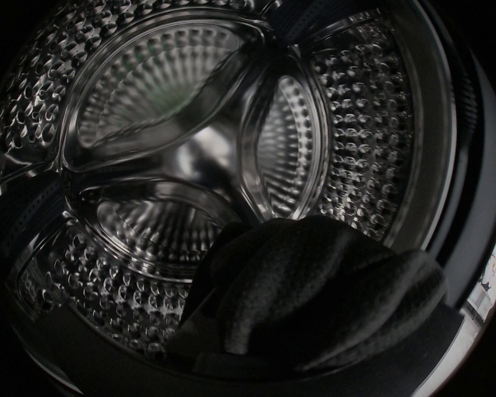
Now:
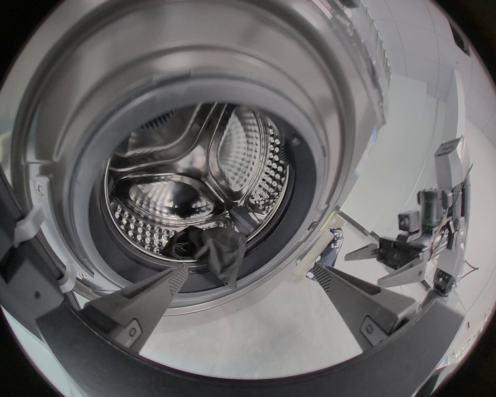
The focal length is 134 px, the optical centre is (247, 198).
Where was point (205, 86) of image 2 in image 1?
moved
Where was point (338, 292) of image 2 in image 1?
on the gripper
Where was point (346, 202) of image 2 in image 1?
hidden
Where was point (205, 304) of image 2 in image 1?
out of view
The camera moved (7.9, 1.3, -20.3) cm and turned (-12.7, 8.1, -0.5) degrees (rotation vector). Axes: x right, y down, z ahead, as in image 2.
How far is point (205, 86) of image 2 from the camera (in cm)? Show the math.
In image 1: it moved, so can't triangulate
Depth ≈ 6.1 cm
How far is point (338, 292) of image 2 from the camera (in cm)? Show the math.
In image 1: it moves with the camera, so can't triangulate
Depth ≈ 6.0 cm
